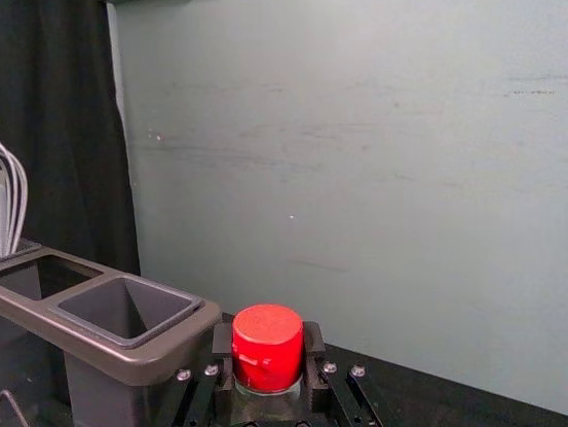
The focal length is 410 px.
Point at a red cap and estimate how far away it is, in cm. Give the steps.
Pixel: (278, 365)
Endpoints: (267, 305), (267, 391)
Span in pixels = 391 - 305 = 86 px
Actual span ≈ 2.9 cm
Distance = focal length × actual span / span in pixels = 410 × 2.9 / 86 = 13.8 cm
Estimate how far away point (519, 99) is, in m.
0.541
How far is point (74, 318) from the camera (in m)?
0.195
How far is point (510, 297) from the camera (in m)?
0.595
